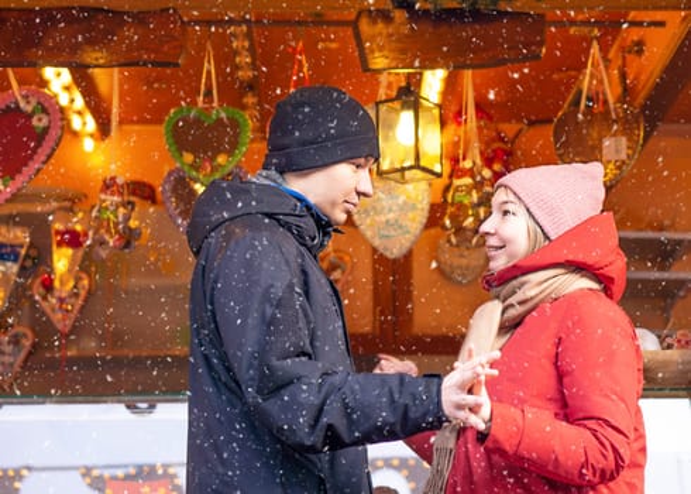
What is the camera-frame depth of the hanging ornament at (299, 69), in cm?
687.1
